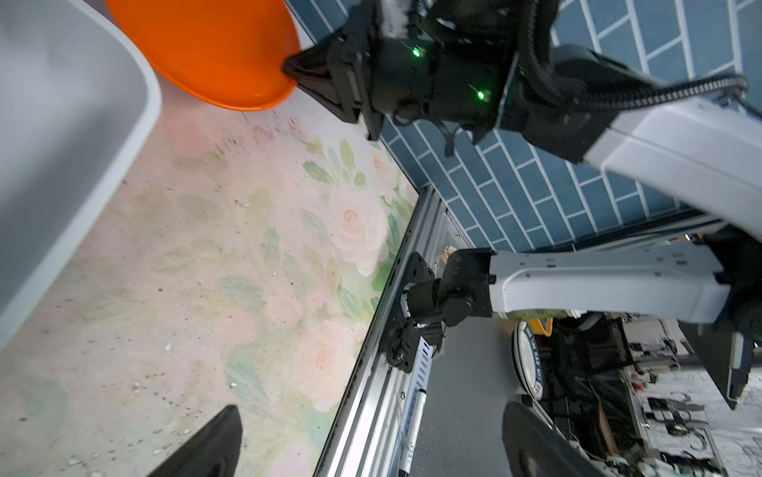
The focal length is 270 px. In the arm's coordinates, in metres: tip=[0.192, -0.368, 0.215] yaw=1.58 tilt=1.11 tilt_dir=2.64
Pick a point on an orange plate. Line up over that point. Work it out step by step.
Orange plate: at (218, 47)
Where the gripper would land: (199, 404)
Gap right in the picture ≈ -0.070 m (as if seen from straight overhead; perspective puts the point's pixel right of the landing spot)
Gap up in the picture ≈ 0.272 m
Picture right, in the arm's axes = (cos(yaw), sin(yaw)) = (cos(1.58), sin(1.58)) = (-0.009, 1.000)
Picture up, in the arm's axes = (-sin(yaw), cos(yaw)) = (-1.000, -0.009)
Move = gap right × picture right + gap up × picture up = -0.070 × (-0.009, 1.000) + 0.272 × (-1.000, -0.009) = (-0.271, -0.072) m
Goal = tip + move = (0.192, -0.368) + (-0.271, -0.072) = (-0.079, -0.440) m
Length of the move = √((-0.271)² + (-0.072)²) = 0.280 m
Lined up before moving (within 0.02 m)? 0.280 ≥ 0.02, so no
